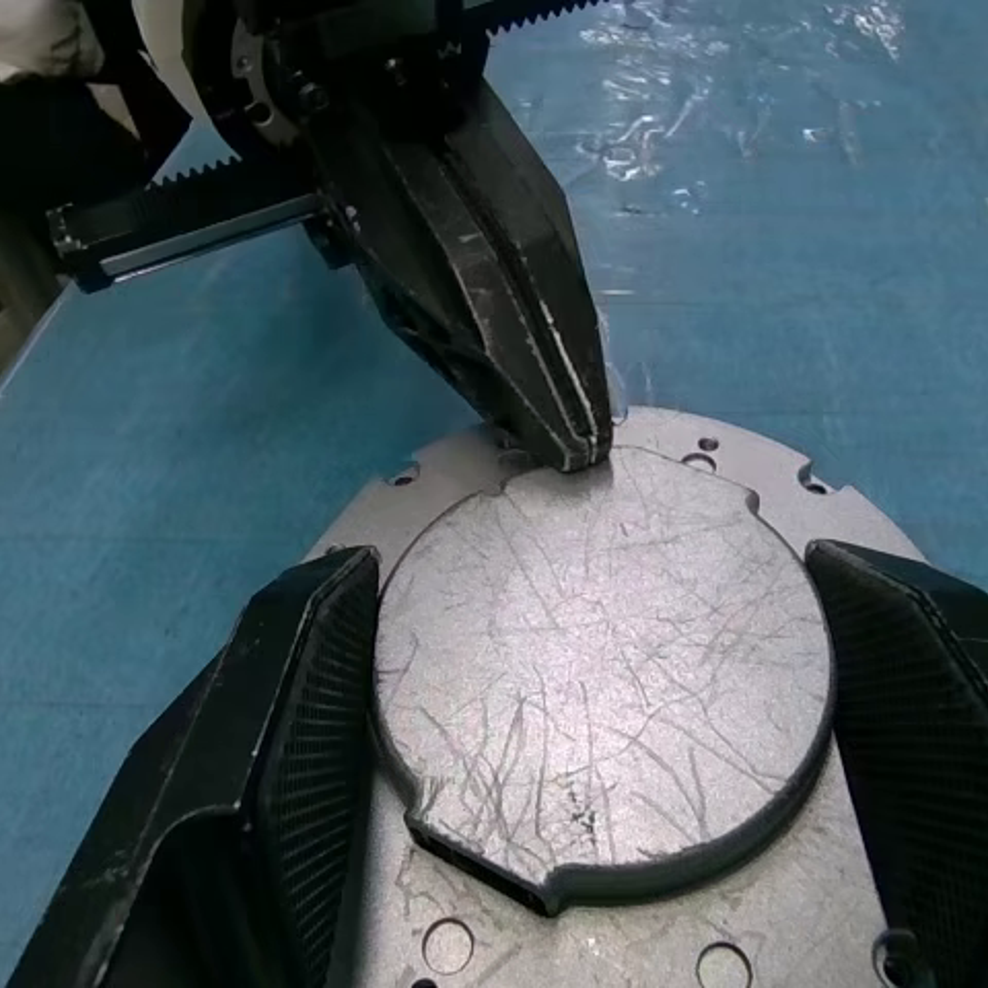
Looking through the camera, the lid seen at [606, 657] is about 9.0 cm away.
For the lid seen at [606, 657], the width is 5.0 cm.
